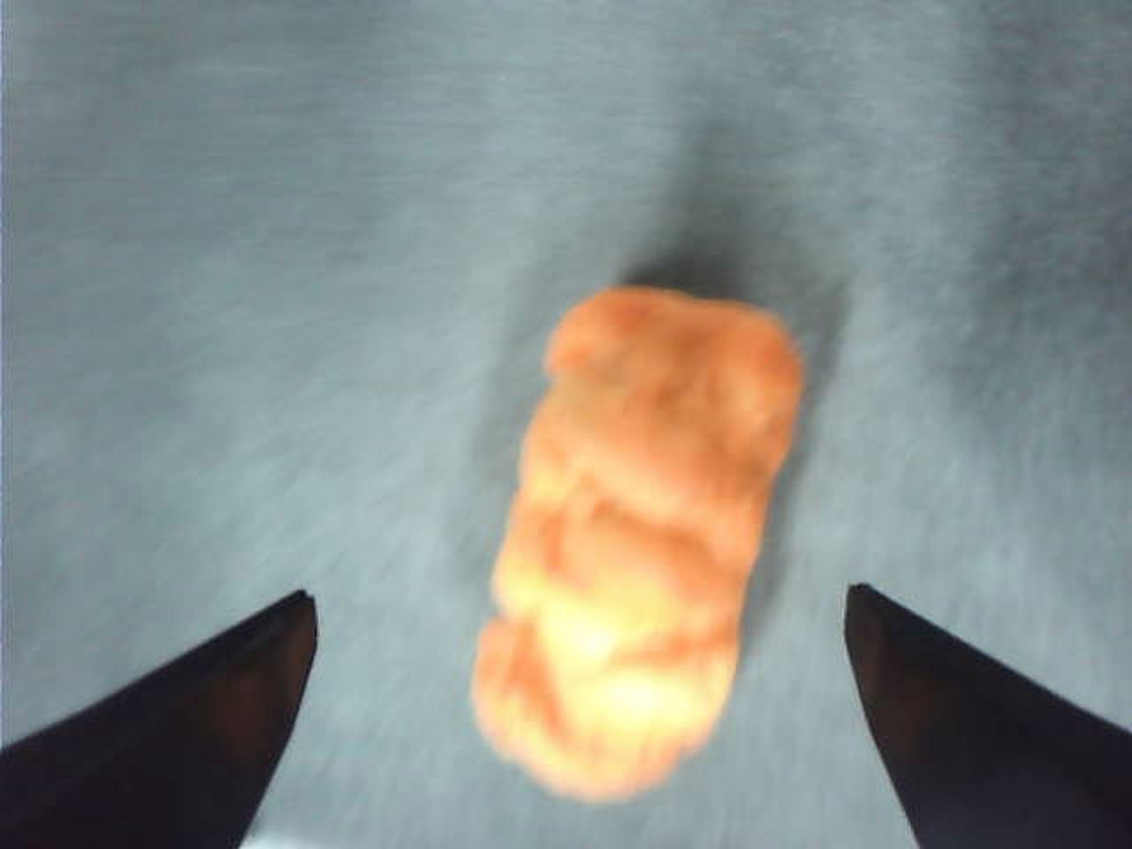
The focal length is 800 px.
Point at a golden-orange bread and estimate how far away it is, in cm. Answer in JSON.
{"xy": [662, 425], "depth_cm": 16.0}
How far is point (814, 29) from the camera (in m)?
0.19
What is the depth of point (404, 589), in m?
0.22
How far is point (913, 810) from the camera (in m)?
0.10
